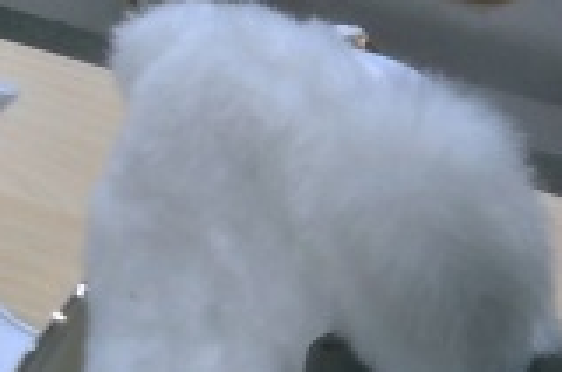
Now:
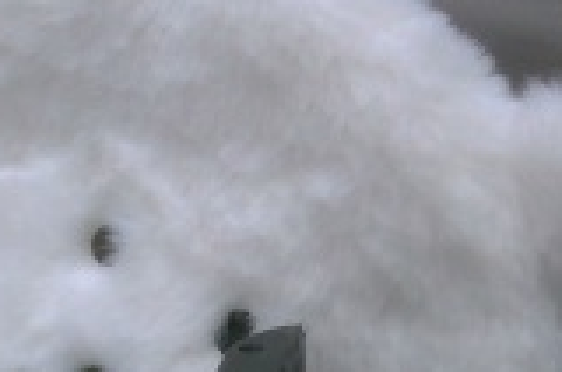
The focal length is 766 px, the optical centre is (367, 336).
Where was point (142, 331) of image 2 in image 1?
out of view
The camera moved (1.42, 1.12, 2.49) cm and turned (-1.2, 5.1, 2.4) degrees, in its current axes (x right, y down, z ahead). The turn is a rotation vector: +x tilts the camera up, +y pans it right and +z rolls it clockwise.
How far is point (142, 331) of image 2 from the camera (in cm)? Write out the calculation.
In image 1: out of view, so can't triangulate
Depth ≈ 9.7 cm
